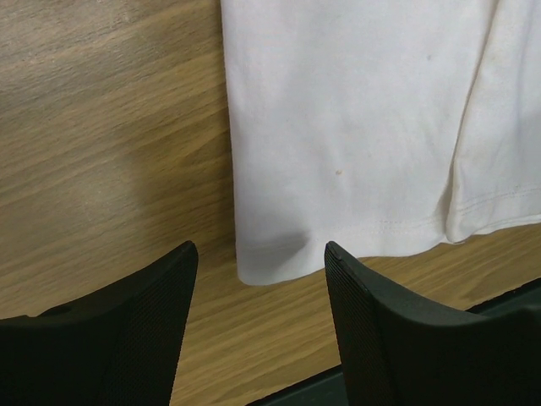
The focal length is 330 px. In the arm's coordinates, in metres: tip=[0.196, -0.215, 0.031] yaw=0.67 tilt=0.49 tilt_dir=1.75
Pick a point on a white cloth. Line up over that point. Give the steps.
White cloth: at (385, 116)
Spot straight below the gripper: (252, 233)
Error right in the image ≈ 0.066 m
Error up in the image ≈ 0.052 m
Image right, in the arm's axes = (cos(yaw), sin(yaw)) = (cos(0.67), sin(0.67)) = (0.784, 0.621)
Image up, in the arm's axes = (-sin(yaw), cos(yaw)) = (-0.621, 0.784)
Move = error right · image right + error up · image up = 0.066 · (0.784, 0.621) + 0.052 · (-0.621, 0.784) = (0.019, 0.082) m
Goal = tip + move = (0.196, -0.215) + (0.019, 0.082) = (0.215, -0.133) m
Distance to move = √(0.019² + 0.082²) = 0.084 m
Lined up before moving (within 0.02 m)? 0.084 ≥ 0.02, so no
